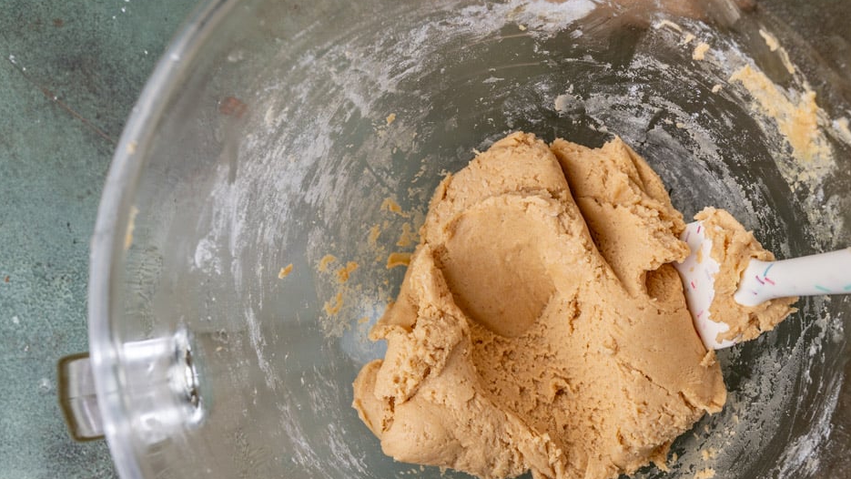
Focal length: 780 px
Along the viewing direction, how far away is the bowl handle at pixel <78, 397> (centimeters)? Just the number.
Answer:
20.6
